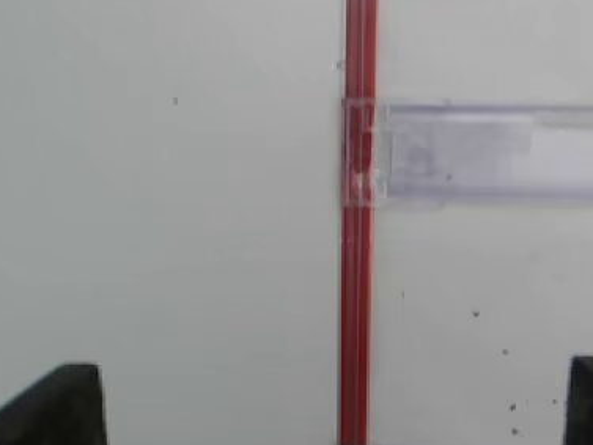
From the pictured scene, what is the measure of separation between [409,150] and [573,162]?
0.057 m

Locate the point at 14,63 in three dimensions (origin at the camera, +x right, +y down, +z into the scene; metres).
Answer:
(-0.101, -0.057, 0.285)

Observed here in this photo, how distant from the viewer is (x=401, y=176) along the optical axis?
0.900ft

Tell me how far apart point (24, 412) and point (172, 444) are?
226 mm

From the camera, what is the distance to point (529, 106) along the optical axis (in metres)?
0.262

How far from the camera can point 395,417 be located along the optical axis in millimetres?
298

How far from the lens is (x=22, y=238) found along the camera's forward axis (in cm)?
30.1

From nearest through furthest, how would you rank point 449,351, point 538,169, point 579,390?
1. point 579,390
2. point 538,169
3. point 449,351

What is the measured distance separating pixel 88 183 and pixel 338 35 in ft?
0.354

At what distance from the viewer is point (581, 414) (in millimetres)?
113

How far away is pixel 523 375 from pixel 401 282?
5.8 cm

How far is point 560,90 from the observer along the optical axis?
259 millimetres

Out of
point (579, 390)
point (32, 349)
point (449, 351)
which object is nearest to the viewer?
point (579, 390)

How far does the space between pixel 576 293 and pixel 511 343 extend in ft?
0.098

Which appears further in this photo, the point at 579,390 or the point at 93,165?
the point at 93,165

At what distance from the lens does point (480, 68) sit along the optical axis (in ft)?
0.857

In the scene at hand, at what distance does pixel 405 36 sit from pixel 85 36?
0.112 m

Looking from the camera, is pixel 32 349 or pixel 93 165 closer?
pixel 93 165

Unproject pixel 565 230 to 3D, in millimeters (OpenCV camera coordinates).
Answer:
(96, 3, 271)

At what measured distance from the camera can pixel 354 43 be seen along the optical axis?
0.870 ft

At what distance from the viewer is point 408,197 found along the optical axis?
0.276m

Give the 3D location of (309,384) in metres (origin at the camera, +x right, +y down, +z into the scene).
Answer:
(0.005, 0.063, 0.300)

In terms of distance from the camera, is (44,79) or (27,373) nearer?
(44,79)
